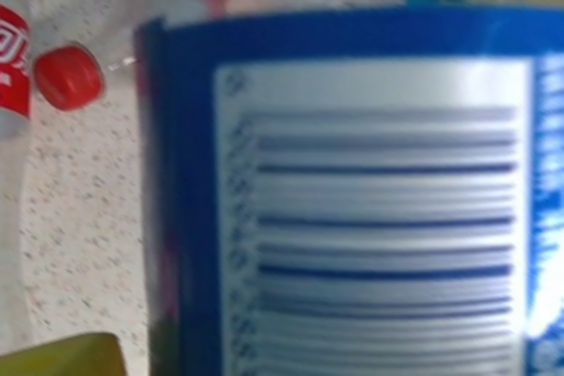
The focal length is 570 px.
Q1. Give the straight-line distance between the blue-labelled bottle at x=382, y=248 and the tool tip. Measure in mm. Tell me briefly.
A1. The blue-labelled bottle at x=382, y=248 is 53 mm away.

